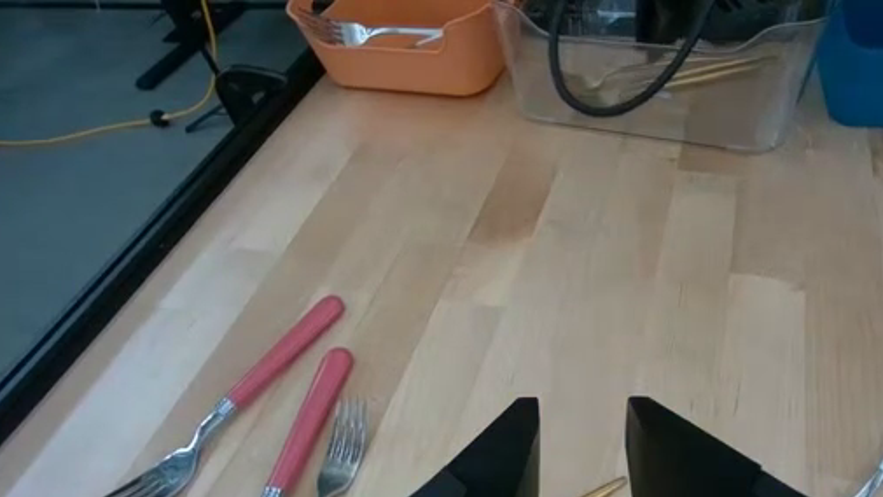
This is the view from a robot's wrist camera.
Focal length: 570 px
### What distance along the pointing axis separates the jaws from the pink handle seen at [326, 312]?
About 26.8 cm along the axis.

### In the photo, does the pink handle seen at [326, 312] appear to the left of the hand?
yes

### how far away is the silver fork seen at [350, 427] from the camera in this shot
Somewhere near 33.7 cm.

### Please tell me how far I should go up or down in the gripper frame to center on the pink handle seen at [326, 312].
You'd move 7.1 cm down.

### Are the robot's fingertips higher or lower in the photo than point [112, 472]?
In the photo, the robot's fingertips appear higher than point [112, 472].

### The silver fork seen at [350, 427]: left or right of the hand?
Easy: left.

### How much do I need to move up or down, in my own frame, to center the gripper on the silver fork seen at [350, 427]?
Jog 12.0 cm down.

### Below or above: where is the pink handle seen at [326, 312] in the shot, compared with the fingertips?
The pink handle seen at [326, 312] appears above the fingertips in the shot.

